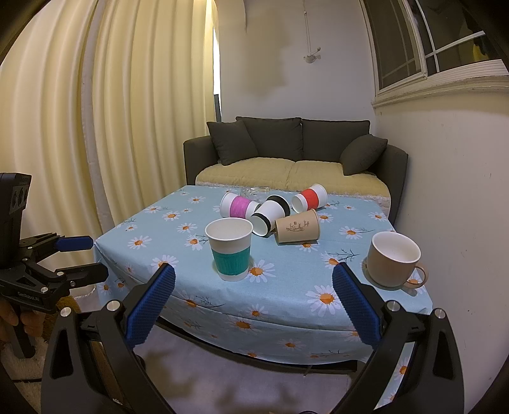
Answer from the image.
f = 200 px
For the slowest grab of the beige mug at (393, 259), should the gripper parked at the left or right edge of the picture be used?
left
From the camera's perspective, is 'to the left of the teal-banded paper cup' a wrong description of where the beige mug is?
yes
